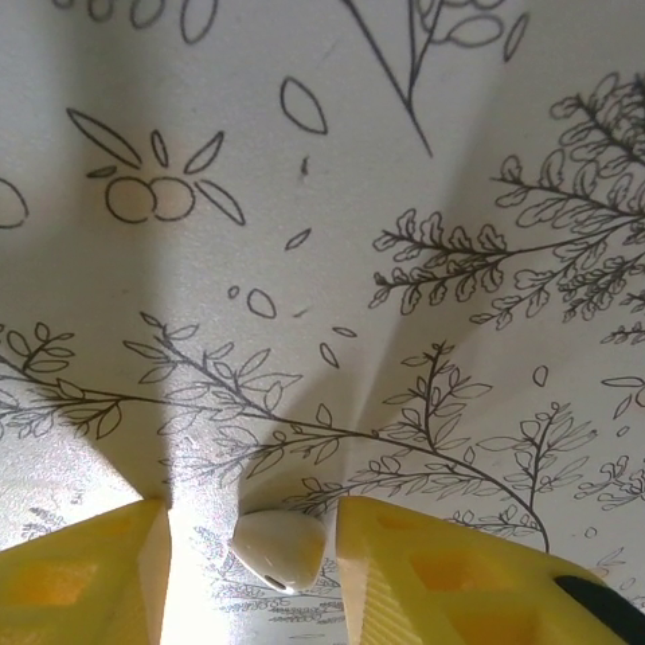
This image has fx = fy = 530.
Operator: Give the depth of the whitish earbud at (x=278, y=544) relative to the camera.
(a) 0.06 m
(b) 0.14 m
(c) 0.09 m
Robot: c
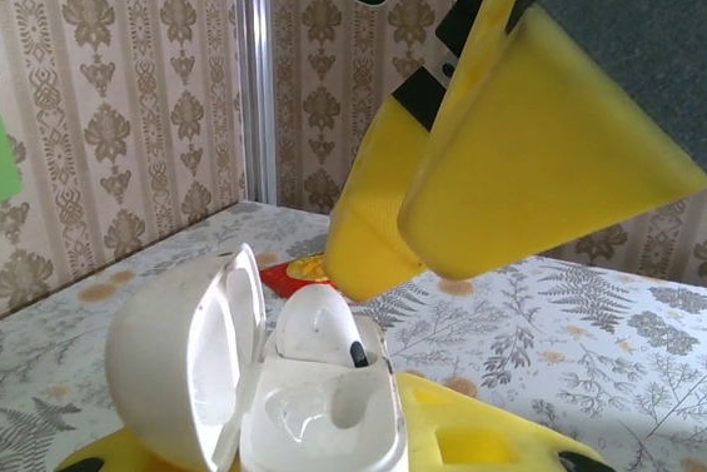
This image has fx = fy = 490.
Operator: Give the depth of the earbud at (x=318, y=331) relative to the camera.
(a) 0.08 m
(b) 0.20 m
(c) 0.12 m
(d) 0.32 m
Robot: a
